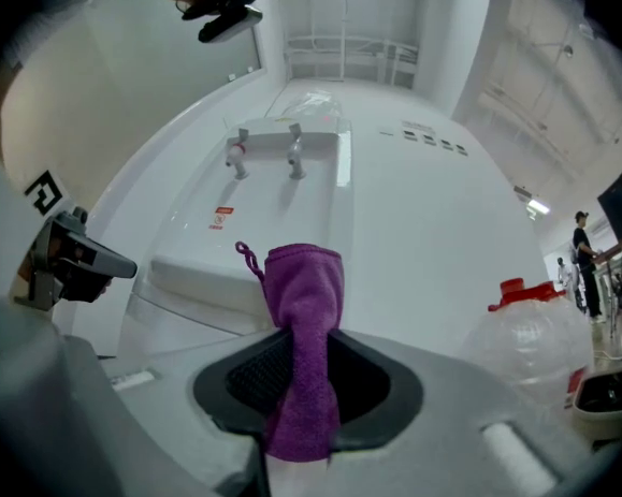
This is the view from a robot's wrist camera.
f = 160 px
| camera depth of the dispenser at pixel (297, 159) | 22.7 cm |
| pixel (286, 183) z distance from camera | 26.3 cm |
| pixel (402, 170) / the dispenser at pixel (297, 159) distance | 63.4 cm |
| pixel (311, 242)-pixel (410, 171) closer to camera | pixel (311, 242) |
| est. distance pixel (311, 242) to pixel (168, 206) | 74.3 cm |
